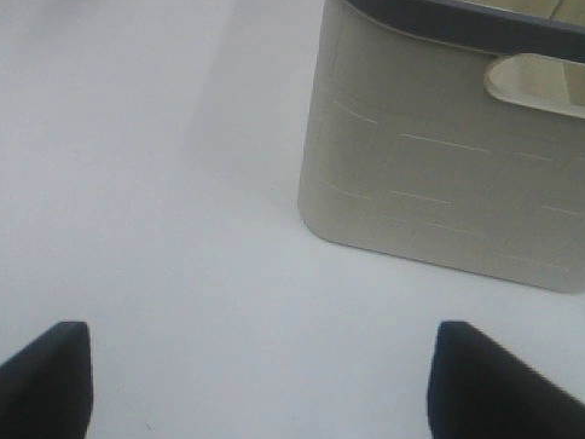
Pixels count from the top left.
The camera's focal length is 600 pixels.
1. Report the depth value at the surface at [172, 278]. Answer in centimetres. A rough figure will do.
Its depth is about 40 centimetres.
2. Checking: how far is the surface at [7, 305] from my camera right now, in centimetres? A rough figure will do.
The depth is 37 centimetres.
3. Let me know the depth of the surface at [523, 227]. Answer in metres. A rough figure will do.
It's 0.38 metres away.
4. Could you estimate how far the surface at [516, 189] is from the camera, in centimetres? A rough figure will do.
Close to 35 centimetres.
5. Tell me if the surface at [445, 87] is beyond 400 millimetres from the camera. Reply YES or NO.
NO
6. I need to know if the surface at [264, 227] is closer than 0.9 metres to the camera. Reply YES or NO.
YES
